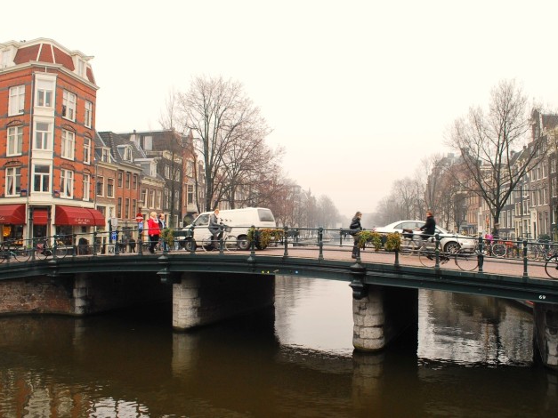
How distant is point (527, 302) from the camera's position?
24499 millimetres

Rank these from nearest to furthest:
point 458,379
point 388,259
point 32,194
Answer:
point 458,379, point 388,259, point 32,194

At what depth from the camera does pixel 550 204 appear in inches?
1520

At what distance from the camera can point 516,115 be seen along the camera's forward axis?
32681 mm

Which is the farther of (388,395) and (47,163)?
(47,163)

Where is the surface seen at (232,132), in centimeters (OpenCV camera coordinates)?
(-346, -569, 3665)

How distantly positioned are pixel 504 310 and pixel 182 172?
25606 millimetres

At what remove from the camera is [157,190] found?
55089mm

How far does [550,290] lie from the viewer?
1270cm

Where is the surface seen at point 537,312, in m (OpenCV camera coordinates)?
(9.01, 3.62, 17.02)

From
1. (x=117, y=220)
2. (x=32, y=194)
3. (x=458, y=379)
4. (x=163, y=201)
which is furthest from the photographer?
(x=163, y=201)

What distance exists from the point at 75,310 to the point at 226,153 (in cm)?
1722

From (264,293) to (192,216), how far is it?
3295cm

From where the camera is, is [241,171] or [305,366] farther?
[241,171]

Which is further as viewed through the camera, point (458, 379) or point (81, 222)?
point (81, 222)

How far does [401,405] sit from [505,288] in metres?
4.37

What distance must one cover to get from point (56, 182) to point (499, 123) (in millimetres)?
31429

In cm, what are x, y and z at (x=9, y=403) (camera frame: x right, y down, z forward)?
(-653, 471, 1190)

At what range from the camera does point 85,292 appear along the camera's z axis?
76.7ft

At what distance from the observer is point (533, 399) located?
12.0m

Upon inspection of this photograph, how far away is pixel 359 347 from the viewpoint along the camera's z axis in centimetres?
1633

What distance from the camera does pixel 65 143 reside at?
36697mm

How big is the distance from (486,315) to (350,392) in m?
13.6
